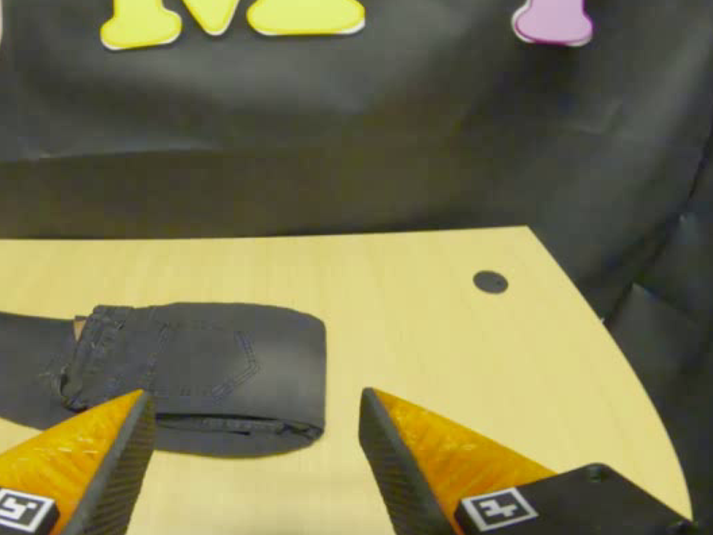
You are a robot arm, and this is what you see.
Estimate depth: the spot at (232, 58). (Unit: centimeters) roughly 46.7cm
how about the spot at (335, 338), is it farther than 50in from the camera no
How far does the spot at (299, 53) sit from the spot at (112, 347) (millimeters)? roughly 468mm
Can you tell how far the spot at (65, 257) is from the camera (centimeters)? roughly 60.0cm
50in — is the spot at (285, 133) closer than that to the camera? yes
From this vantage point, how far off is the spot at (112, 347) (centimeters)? roughly 43.0cm
